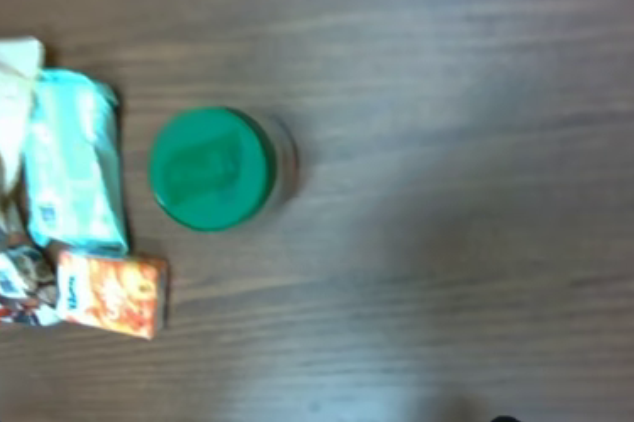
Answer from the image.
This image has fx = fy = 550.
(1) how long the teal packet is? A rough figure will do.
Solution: Probably 127 mm.
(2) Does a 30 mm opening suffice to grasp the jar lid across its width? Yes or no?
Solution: No
